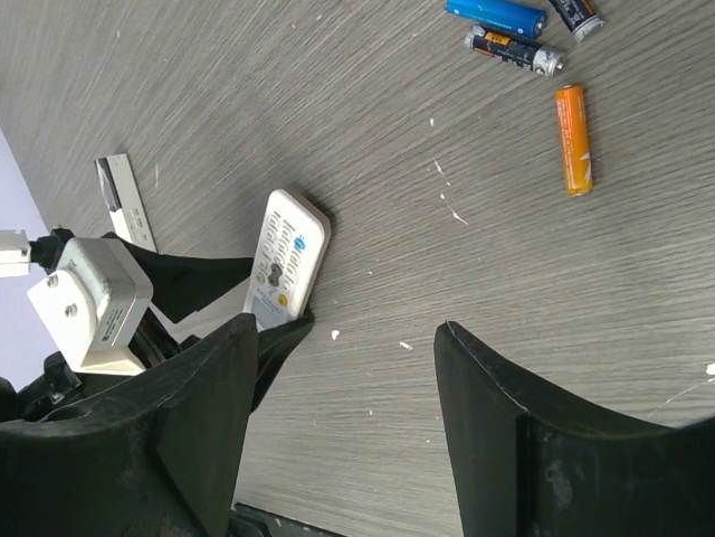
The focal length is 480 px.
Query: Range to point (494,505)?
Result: 0.085 meters, roughly.
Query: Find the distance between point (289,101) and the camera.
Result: It's 0.303 meters away.
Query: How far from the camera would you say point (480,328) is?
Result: I'd estimate 0.263 meters.
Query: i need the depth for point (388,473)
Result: Maybe 0.364 meters.
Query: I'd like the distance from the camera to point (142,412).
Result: Point (142,412) sits about 0.072 meters away.
